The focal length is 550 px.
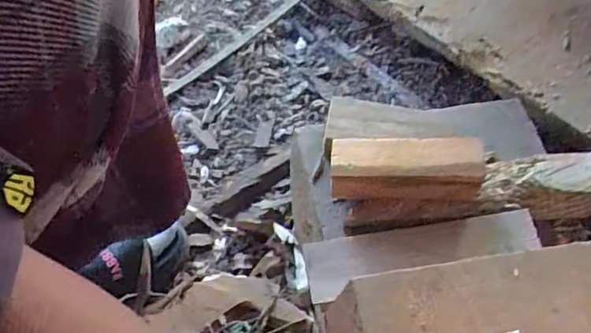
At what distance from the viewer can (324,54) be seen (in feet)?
2.494

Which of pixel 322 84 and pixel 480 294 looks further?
pixel 322 84

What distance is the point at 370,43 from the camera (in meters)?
0.770

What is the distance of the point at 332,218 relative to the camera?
49.5 cm

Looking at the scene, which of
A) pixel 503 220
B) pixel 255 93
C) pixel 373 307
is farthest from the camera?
pixel 255 93

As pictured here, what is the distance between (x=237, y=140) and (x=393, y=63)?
244 millimetres

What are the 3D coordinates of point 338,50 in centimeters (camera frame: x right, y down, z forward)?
(6.0, -16.2, 76.6)

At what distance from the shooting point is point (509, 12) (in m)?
0.649

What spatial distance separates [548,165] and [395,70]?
12.29 inches

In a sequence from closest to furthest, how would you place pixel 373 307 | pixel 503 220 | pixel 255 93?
1. pixel 373 307
2. pixel 503 220
3. pixel 255 93

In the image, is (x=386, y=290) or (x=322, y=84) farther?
(x=322, y=84)

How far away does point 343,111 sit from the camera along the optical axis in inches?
19.56

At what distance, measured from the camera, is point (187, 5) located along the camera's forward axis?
82.3 cm

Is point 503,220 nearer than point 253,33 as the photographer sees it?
Yes

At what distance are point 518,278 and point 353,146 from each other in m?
0.163

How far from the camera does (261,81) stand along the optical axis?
0.733 meters

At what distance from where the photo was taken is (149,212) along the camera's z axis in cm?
42.0

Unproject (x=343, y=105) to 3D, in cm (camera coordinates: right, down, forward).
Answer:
(4.4, -5.5, 49.9)

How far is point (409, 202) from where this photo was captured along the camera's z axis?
18.34 inches

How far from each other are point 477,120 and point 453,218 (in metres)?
0.119

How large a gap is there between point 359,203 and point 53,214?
0.262 metres

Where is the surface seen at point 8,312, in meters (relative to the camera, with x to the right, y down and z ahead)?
(-0.111, 0.056, 0.212)

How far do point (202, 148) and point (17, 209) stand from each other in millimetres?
464
